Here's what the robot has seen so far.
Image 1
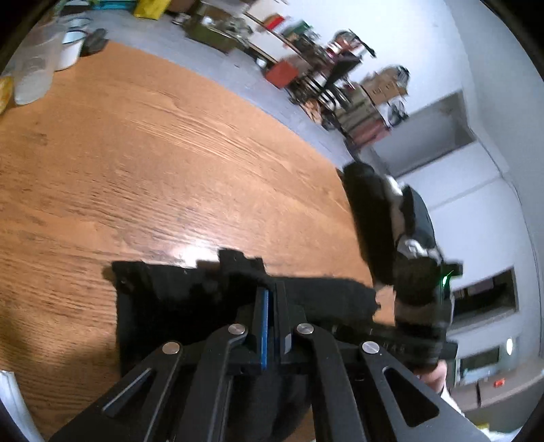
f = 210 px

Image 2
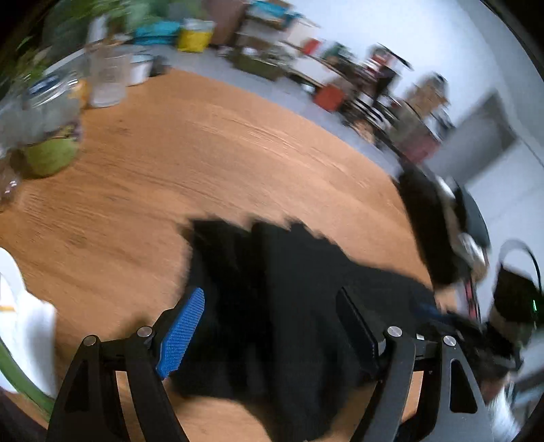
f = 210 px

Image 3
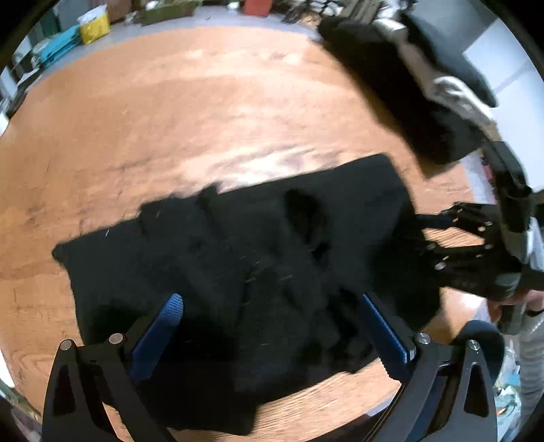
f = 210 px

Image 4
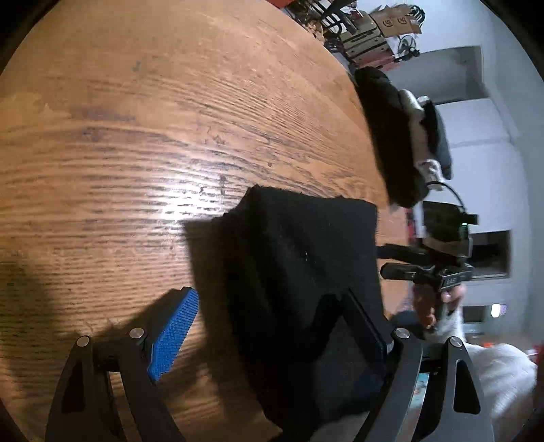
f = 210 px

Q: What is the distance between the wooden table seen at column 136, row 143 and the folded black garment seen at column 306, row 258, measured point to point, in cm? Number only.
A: 13.9
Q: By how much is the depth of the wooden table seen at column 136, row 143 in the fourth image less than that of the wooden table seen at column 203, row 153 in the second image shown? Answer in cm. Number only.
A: 17.7
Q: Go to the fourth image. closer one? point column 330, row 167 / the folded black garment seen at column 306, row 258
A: folded black garment seen at column 306, row 258
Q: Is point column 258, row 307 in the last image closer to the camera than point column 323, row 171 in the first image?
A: yes
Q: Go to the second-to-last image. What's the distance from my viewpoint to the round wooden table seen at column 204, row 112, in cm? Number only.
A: 19.1
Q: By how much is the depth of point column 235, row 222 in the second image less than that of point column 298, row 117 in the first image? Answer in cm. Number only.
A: 144.7
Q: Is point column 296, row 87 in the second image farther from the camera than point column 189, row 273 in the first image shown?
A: yes
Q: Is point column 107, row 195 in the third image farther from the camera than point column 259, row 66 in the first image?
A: no
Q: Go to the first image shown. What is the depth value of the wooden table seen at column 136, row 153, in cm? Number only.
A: 21.1
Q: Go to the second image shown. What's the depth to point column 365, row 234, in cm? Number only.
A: 35.4
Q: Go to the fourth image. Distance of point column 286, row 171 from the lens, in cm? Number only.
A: 20.9
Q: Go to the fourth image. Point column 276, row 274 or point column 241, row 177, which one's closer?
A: point column 276, row 274
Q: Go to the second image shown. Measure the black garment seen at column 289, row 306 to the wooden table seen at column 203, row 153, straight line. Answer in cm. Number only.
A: 24.1
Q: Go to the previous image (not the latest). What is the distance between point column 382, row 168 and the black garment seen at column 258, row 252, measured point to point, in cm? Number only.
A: 18.4
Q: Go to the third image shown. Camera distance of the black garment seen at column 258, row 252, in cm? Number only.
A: 16.4
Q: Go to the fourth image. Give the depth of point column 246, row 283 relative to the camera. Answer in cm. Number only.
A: 13.5
